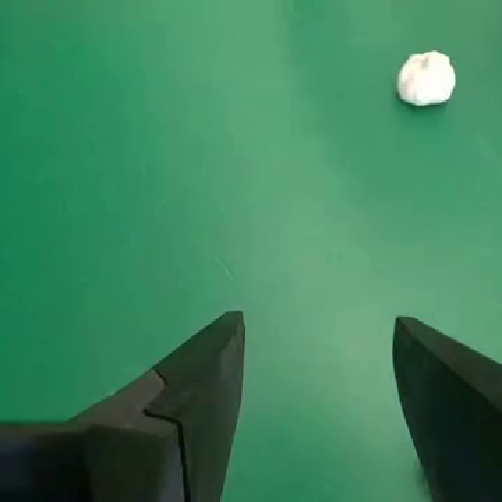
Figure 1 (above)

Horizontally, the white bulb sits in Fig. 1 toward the right.
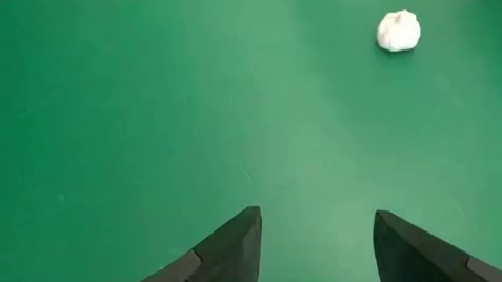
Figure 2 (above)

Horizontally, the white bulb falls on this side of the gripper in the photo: right
